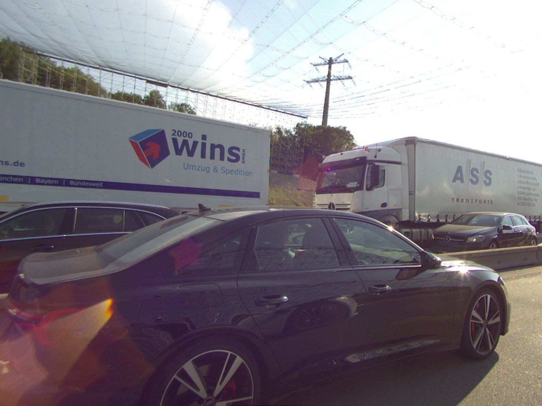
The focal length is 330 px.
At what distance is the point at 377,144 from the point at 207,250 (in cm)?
1040

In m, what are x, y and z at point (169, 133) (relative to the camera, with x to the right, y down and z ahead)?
(-2.47, -1.61, 8.04)

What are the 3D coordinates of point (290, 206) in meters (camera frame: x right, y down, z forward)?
(4.37, 0.80, 76.25)

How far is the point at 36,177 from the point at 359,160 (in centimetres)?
893

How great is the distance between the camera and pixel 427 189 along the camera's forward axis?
12809 mm

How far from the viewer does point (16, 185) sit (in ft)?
21.3

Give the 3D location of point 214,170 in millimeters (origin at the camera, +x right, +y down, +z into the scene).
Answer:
(-1486, -832, 8704)

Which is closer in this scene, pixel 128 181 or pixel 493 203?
pixel 128 181

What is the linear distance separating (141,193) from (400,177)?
347 inches

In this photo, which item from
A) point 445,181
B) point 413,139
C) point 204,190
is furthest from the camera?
point 445,181

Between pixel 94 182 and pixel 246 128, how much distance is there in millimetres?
4037

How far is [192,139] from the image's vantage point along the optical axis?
8.35 metres

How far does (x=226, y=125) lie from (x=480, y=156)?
40.6 ft

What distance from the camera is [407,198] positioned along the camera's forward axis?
12433 mm

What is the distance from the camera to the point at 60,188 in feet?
22.5

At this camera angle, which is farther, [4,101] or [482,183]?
[482,183]

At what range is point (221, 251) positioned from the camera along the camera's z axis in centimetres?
330

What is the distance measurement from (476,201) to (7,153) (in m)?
16.5

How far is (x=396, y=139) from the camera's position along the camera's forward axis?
1205 centimetres

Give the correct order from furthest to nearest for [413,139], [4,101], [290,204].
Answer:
[290,204] → [413,139] → [4,101]

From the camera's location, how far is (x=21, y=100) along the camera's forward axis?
6.50 metres

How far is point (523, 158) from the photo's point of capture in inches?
694

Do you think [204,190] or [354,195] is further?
[354,195]
